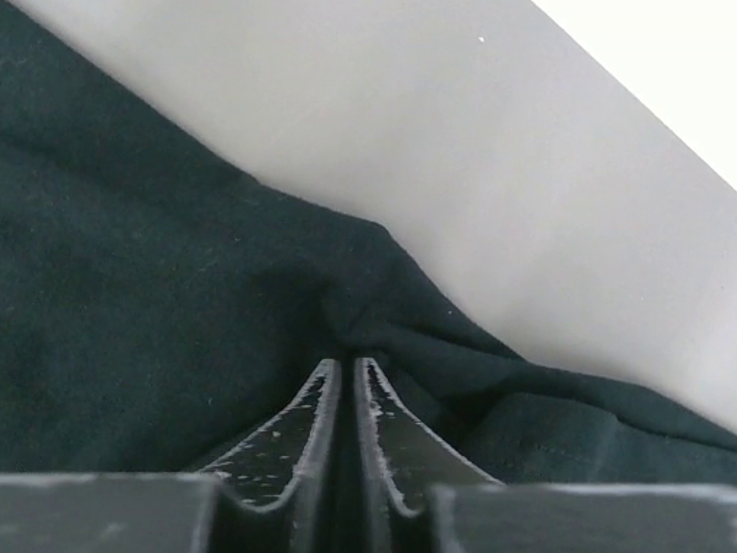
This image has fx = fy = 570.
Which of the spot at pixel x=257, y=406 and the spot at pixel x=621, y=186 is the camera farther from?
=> spot at pixel x=621, y=186
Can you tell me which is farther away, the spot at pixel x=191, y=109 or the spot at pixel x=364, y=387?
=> spot at pixel x=191, y=109
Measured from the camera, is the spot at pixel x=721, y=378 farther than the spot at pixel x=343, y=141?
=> yes
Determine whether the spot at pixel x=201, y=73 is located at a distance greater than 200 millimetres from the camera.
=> no
